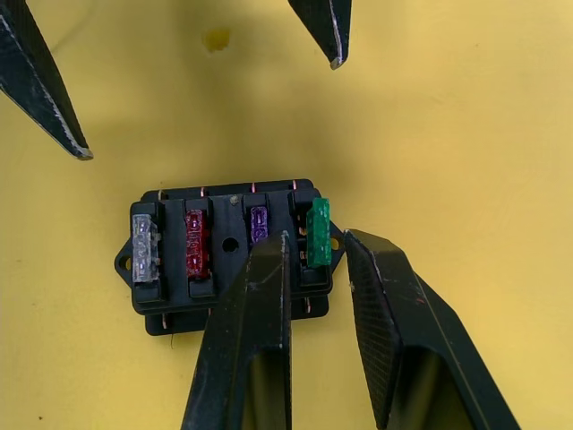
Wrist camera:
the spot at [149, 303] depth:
102 millimeters
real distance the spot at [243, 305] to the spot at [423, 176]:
103 millimeters
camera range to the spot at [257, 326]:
62 millimeters
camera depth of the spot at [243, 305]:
66 millimeters
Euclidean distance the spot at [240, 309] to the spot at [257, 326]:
5 millimeters
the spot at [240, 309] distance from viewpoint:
65 millimeters
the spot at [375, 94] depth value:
148 millimeters
